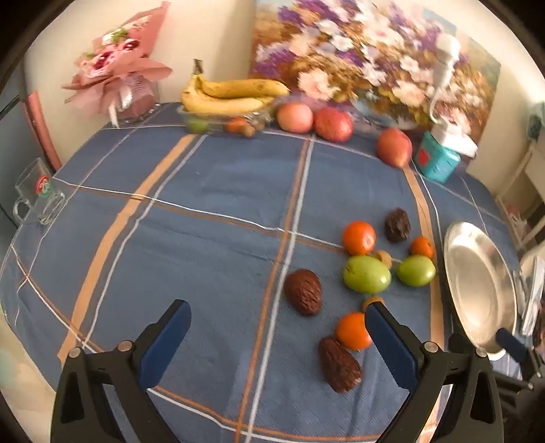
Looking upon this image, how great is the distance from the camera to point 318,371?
0.160 meters

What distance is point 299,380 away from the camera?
0.508 ft

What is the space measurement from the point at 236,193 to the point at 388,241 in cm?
21.1

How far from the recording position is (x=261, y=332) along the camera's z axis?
179 mm

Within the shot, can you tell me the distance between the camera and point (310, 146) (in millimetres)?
343

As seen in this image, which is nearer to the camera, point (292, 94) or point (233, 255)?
point (233, 255)

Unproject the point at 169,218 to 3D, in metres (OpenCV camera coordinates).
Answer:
(-0.134, -0.027, 0.240)

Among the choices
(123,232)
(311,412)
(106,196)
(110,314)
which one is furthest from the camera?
(106,196)

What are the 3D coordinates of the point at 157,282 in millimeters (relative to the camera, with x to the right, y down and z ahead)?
(-126, 46, 194)

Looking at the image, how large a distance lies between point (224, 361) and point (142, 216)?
208 millimetres

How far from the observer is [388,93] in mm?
310

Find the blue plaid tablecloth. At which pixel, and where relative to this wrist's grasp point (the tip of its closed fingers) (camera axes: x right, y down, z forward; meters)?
(211,239), offset (-0.072, -0.035, 0.099)

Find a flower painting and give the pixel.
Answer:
[375, 58]

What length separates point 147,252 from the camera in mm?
211

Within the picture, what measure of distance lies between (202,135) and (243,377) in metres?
0.394

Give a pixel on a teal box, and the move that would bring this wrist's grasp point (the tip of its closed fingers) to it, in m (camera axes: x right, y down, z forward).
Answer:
(438, 160), offset (0.329, -0.194, 0.175)

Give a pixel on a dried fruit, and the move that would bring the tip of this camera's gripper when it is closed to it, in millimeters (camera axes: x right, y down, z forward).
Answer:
(339, 365), offset (54, 70, 16)

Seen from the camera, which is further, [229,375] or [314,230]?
[314,230]

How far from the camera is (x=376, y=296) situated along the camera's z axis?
188 mm

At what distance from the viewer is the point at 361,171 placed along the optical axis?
0.316 m

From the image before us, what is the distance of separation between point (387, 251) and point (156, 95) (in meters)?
0.687

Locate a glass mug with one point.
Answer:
[37, 196]

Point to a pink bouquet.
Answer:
[119, 68]
